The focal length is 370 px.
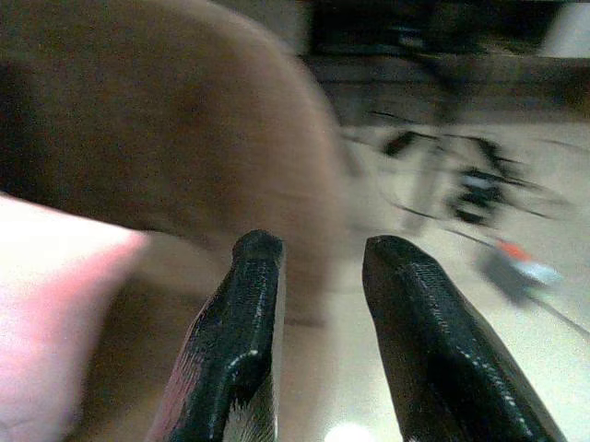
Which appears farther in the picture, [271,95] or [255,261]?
[271,95]

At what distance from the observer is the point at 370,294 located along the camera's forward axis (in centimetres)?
9.6

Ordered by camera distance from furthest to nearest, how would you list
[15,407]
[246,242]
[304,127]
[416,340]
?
[304,127] > [15,407] > [246,242] > [416,340]

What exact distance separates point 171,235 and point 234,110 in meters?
0.268

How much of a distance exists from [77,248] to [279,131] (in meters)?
0.237

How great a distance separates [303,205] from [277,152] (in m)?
0.069

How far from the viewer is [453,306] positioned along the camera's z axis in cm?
6.4

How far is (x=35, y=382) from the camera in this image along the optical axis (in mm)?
313

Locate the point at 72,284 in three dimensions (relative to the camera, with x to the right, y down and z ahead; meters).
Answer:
(-0.186, 0.055, 0.308)

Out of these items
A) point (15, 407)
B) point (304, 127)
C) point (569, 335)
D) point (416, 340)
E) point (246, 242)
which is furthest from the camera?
point (569, 335)

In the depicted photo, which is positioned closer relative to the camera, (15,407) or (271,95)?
(15,407)

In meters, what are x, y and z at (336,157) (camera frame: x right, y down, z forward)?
(0.049, -0.072, 0.434)

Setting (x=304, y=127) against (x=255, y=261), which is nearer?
(x=255, y=261)

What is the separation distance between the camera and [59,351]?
0.318 meters

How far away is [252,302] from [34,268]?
314 millimetres

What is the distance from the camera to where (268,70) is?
0.461 m

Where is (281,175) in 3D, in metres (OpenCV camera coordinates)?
(-0.015, -0.048, 0.414)

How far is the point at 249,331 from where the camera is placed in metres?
0.060

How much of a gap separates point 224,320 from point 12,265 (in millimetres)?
321

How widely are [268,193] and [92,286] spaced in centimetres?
19.8

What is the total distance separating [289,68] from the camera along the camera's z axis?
46.8 cm

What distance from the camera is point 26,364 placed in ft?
0.998

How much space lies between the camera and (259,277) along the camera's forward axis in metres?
0.071
